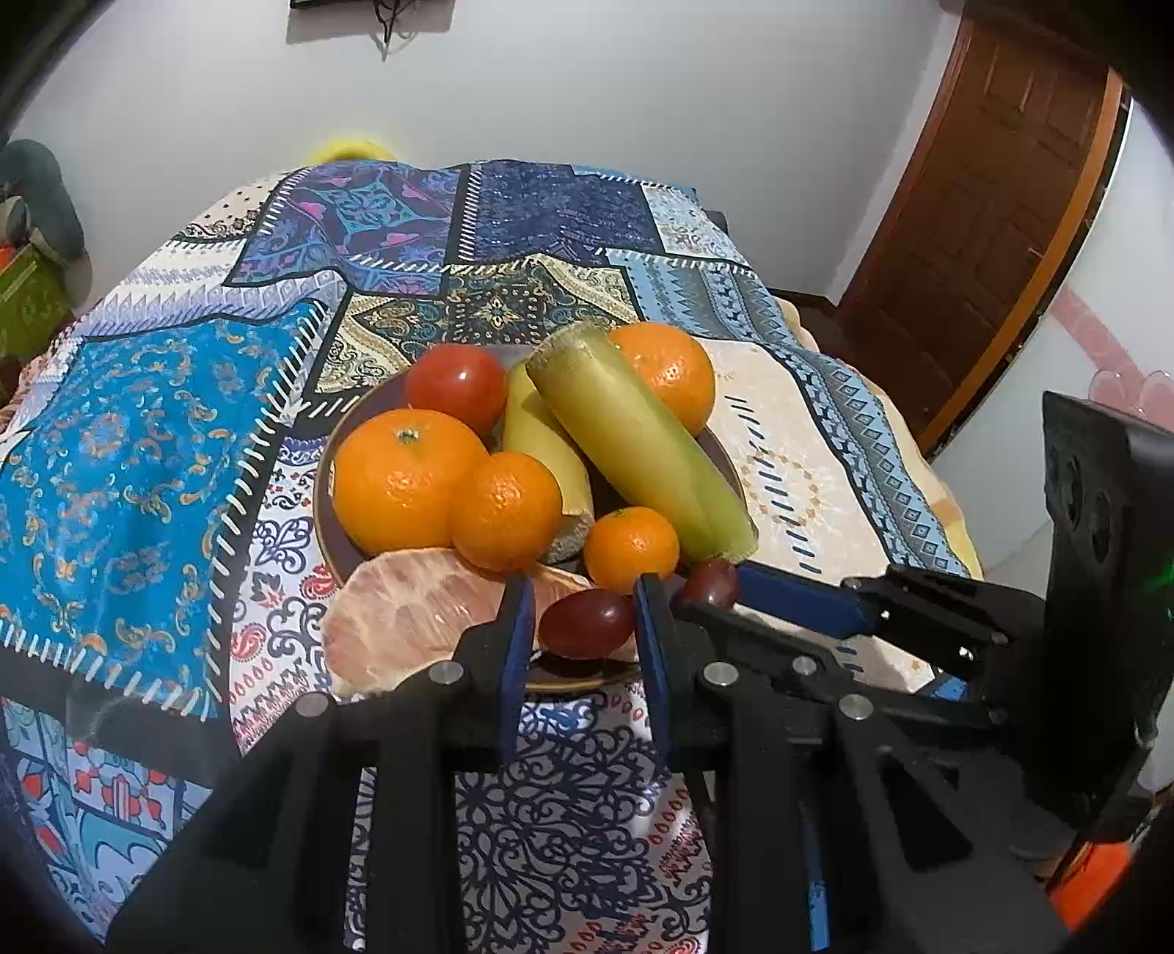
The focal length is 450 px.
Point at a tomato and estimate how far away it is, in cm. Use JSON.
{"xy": [458, 382], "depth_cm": 18.7}
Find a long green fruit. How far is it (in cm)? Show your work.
Pixel: (588, 385)
Edge pixels: (548, 337), (735, 561)
Span in pixels = √((735 - 548)² + (561 - 337)²) = 292 px
Physical span ≈ 11.2 cm
Distance = focal length · physical span / span in pixels = 450 · 11.2 / 292 = 17.3 cm
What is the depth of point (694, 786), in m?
0.13
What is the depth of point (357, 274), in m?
0.30
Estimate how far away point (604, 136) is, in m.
1.04
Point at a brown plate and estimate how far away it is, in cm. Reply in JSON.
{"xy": [552, 674], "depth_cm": 13.4}
